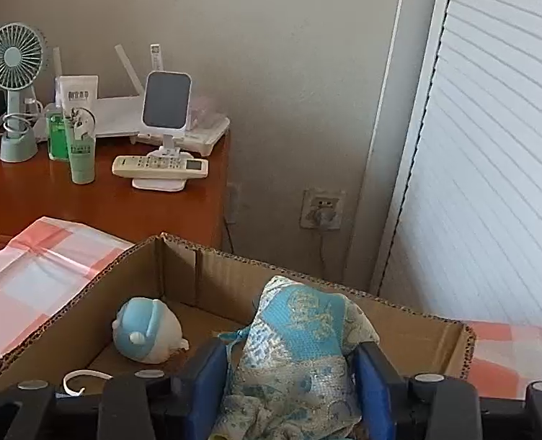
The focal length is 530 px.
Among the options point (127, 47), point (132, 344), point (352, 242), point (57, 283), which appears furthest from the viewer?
point (352, 242)

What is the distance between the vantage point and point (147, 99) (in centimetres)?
73.4

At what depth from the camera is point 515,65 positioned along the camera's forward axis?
0.60 meters

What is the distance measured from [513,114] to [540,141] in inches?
3.02

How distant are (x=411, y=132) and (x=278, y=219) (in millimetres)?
327

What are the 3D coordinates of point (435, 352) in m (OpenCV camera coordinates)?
(0.120, 0.097, 0.372)

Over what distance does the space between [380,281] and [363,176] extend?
225mm

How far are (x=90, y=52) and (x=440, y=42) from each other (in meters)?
0.62

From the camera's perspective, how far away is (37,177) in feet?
2.44

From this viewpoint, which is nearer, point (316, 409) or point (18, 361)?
point (316, 409)

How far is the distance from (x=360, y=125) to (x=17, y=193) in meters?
0.63

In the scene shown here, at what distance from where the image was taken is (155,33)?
90.6cm

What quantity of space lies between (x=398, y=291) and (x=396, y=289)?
1.3 centimetres

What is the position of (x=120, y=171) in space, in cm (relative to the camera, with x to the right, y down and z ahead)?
(-21.0, -6.9, 73.3)

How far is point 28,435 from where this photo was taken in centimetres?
7.2

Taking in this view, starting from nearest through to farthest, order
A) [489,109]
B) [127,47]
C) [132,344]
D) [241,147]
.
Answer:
[132,344], [489,109], [127,47], [241,147]

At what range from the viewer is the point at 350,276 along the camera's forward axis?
117.1 cm

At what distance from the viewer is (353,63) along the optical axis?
0.95 m

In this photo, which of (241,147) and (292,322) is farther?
(241,147)

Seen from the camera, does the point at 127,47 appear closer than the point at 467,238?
No

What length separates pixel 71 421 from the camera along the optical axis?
0.09 meters

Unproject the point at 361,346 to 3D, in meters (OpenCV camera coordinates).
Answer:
(0.024, 0.034, 0.141)

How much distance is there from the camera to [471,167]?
722 millimetres
